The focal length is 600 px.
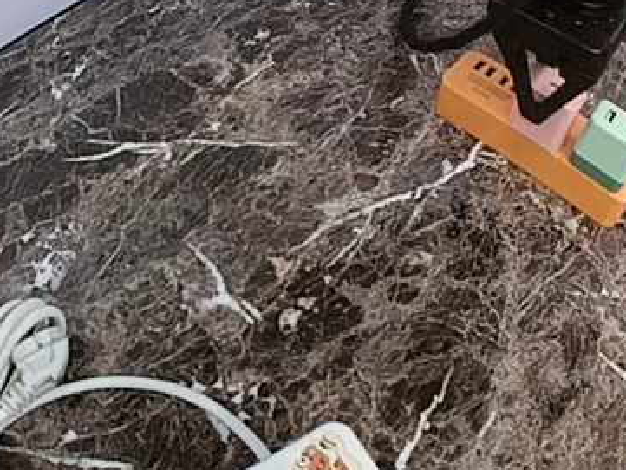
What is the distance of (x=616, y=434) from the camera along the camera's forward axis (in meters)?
0.308

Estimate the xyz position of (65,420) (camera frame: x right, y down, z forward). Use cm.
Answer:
(-13.9, 10.7, 30.7)

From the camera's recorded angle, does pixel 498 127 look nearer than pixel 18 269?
No

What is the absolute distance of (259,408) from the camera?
316 millimetres

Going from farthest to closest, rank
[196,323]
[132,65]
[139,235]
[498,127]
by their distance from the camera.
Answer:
[132,65] > [498,127] > [139,235] > [196,323]

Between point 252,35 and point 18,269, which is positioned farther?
point 252,35

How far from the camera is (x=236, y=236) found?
37.4 cm

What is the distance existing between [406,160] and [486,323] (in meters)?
0.128

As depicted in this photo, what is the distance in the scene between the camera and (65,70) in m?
0.460

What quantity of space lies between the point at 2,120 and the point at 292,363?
1.010ft

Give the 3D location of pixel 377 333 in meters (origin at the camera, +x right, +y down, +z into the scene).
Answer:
(0.038, 0.057, 0.342)

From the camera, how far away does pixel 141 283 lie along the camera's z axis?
14.00 inches

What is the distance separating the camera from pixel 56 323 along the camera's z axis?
0.315 metres

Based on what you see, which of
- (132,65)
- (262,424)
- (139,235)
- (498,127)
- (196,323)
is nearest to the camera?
(262,424)

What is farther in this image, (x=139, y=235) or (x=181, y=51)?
(x=181, y=51)

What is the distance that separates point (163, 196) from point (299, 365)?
0.148 metres

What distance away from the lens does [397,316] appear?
34.8 cm

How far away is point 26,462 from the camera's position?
0.292 metres

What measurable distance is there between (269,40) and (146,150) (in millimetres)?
146

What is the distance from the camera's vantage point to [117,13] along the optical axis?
0.502 metres

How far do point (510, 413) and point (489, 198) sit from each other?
5.74 inches

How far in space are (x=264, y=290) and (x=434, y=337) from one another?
0.105 m

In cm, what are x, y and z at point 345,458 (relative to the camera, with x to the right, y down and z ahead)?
(1.4, 8.5, 21.6)
